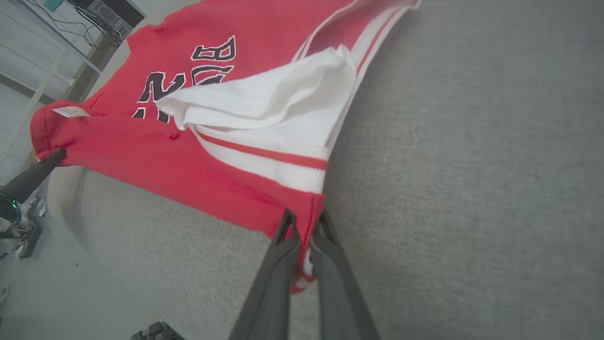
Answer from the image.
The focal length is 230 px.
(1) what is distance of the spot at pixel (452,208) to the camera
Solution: Somewhere near 0.092 meters.
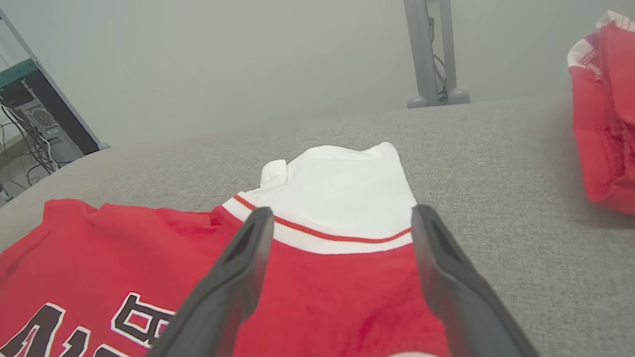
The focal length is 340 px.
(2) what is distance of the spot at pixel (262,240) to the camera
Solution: Somewhere near 0.093 meters.
